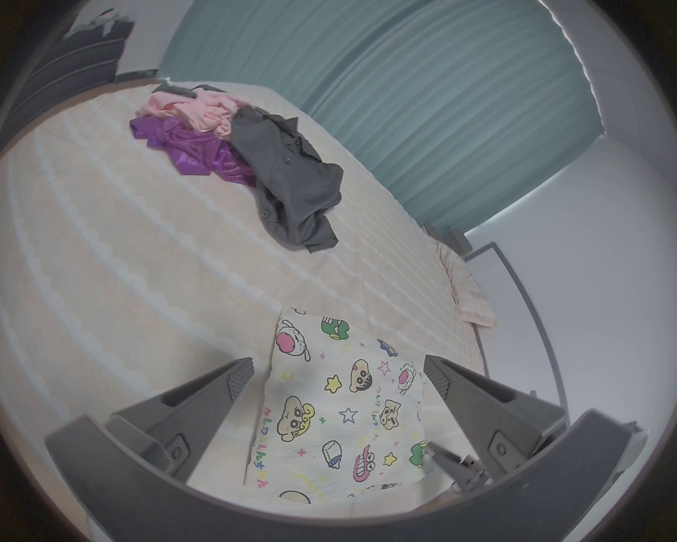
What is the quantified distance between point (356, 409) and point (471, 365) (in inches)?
34.40

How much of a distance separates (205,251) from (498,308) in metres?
1.560

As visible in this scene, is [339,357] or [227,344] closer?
[227,344]

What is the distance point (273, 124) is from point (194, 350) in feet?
1.193

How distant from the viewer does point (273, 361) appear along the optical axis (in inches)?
7.10

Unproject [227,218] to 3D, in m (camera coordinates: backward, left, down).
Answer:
(-0.240, 0.161, -0.077)

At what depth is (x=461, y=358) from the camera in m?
0.642

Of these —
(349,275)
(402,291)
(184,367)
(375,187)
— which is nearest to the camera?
(184,367)

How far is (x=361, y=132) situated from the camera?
44.33 inches

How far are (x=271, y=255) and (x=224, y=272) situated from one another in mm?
78

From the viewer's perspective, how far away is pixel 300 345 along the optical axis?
0.199 meters

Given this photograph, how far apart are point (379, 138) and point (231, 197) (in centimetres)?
131.6

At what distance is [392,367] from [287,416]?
0.624ft

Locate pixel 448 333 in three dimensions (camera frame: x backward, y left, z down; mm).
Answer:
(-652, -453, 252)

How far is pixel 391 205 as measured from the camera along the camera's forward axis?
38.05 inches

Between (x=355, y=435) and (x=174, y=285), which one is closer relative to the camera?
(x=174, y=285)

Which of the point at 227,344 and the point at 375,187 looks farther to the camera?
the point at 375,187

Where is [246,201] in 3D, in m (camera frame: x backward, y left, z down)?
(-0.280, 0.154, -0.119)

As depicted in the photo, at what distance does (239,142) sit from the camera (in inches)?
9.58

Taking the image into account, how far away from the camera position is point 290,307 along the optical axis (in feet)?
0.799

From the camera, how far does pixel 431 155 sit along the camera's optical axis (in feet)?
3.798

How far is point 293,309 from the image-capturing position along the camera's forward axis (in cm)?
24.3

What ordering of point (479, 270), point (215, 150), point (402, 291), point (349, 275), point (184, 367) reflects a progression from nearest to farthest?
point (184, 367), point (215, 150), point (349, 275), point (402, 291), point (479, 270)
